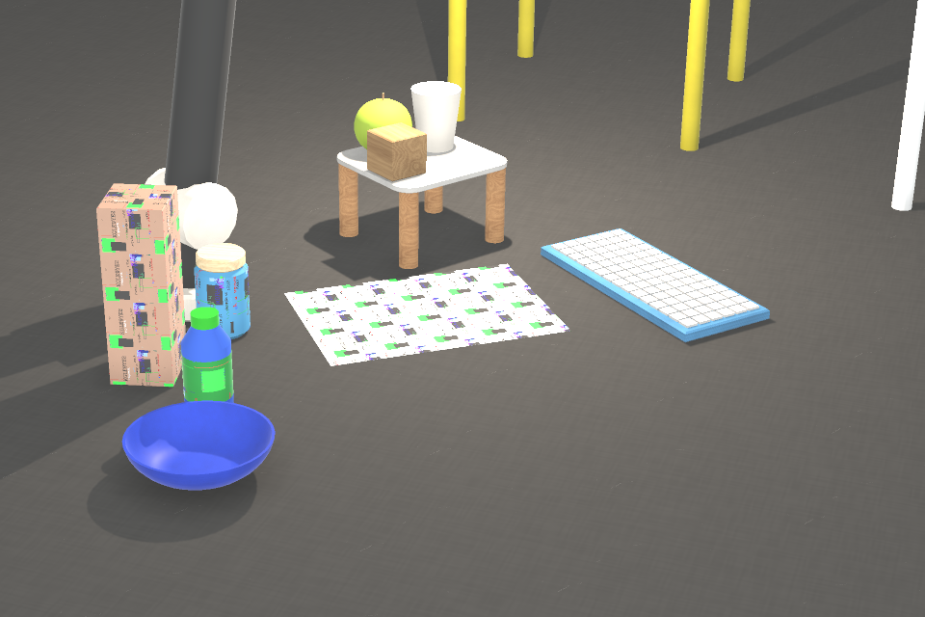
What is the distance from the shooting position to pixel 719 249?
2.273 metres

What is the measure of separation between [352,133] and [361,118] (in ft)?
1.469

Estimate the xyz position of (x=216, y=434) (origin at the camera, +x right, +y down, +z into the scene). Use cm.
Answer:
(-25.5, 13.0, 177.3)

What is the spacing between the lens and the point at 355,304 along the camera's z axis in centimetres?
209.8

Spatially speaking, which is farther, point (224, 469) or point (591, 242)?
point (591, 242)

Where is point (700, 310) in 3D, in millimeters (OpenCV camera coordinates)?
(286, 3, 2056)

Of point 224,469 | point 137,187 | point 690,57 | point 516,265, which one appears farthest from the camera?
point 690,57

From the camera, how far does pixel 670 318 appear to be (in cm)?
204.2

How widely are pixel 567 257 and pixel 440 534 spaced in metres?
0.658

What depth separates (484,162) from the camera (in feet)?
7.338

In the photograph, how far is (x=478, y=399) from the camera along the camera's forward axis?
1878 mm

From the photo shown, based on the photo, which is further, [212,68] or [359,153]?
[359,153]

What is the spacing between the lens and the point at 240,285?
197.8 cm

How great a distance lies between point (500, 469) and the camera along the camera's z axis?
5.711 feet

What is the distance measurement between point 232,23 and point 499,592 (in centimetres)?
77.9

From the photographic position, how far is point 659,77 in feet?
9.720
